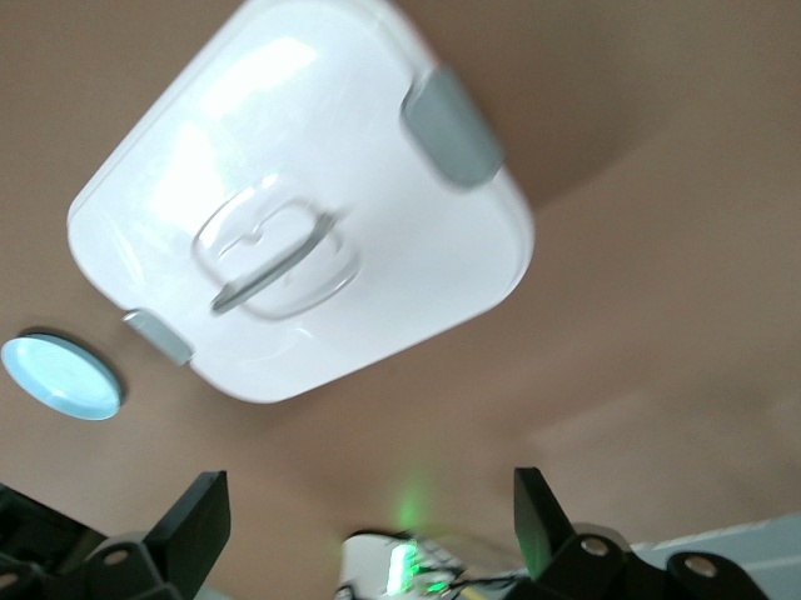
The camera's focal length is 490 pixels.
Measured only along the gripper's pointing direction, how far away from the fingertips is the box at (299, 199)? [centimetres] 17.1
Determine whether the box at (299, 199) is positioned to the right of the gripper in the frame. no
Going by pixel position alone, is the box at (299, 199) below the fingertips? no
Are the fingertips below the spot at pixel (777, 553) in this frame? no
